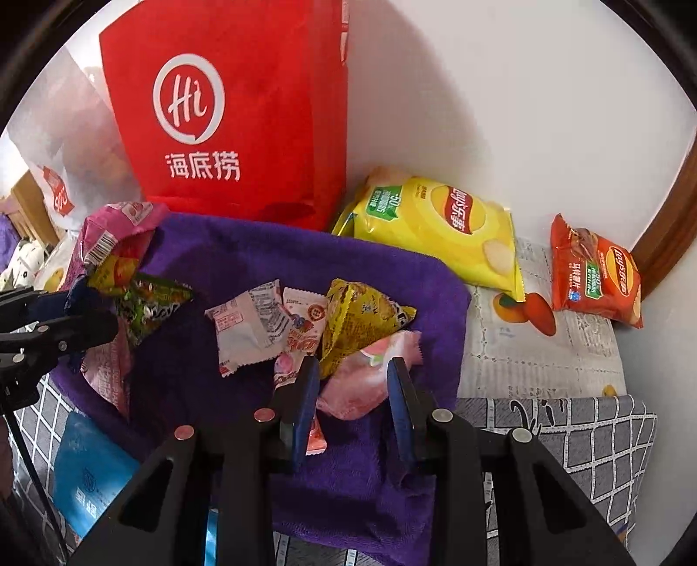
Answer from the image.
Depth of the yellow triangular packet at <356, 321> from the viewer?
15.3cm
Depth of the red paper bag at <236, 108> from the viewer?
14.1cm
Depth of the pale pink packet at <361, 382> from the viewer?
13.8cm
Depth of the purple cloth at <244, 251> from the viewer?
23.1cm
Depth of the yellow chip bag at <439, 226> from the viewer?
22.4cm
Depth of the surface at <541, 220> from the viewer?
27.3cm
